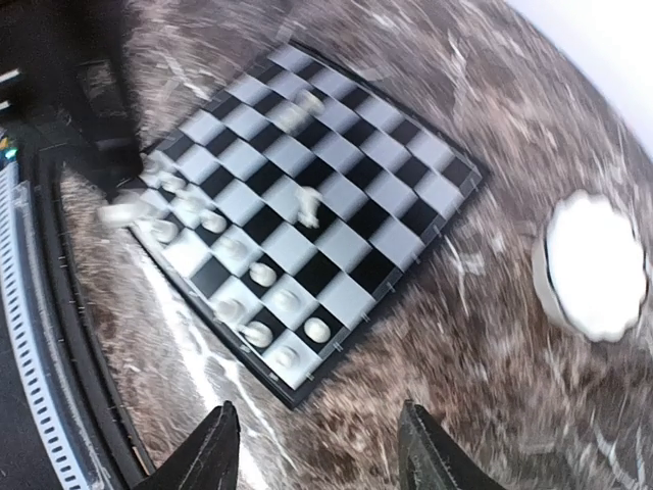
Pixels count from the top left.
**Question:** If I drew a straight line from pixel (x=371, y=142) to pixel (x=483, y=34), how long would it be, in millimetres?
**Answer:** 277 mm

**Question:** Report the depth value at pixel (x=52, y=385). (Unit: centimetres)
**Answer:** 26.7 cm

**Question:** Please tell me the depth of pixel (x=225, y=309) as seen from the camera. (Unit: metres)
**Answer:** 0.270 m

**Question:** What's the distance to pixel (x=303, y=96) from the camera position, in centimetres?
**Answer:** 31.8 cm

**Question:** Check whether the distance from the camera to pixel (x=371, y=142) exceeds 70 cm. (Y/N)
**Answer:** N

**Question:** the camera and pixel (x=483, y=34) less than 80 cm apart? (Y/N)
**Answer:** Y

